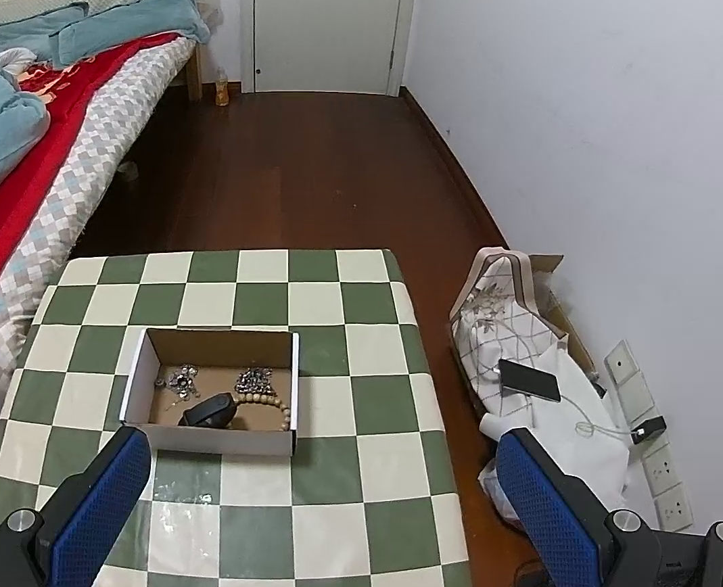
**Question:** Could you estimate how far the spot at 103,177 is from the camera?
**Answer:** 788 millimetres.

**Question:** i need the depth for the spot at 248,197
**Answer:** 1452 millimetres.

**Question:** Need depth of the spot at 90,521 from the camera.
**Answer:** 64 millimetres.

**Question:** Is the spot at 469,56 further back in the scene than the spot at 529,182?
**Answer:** Yes.

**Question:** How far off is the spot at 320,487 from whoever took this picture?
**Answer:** 400 millimetres.

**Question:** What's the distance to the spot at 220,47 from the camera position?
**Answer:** 1900 millimetres.

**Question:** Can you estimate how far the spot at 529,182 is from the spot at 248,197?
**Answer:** 961 millimetres.

